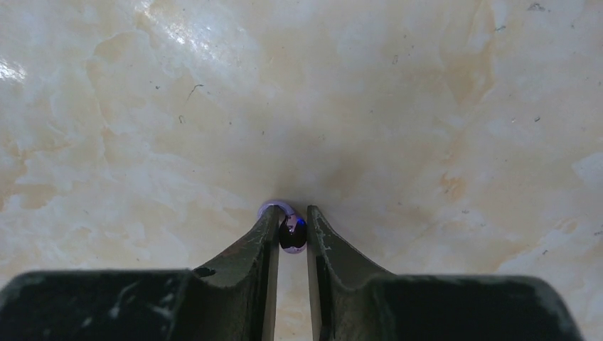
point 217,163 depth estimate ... 14 cm
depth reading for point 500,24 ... 10 cm
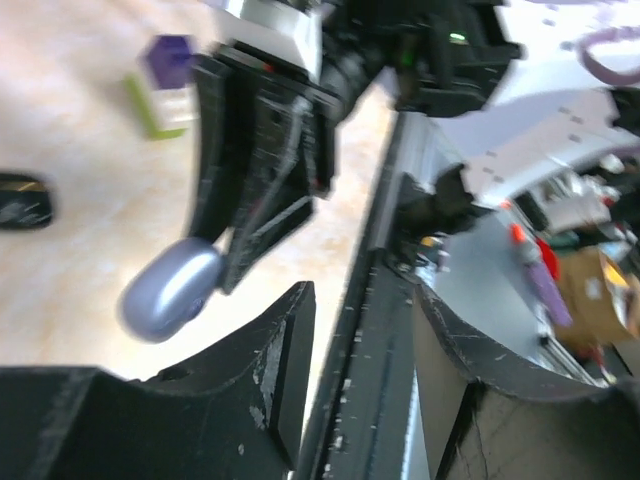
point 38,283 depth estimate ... 33 cm
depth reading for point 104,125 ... 41 cm
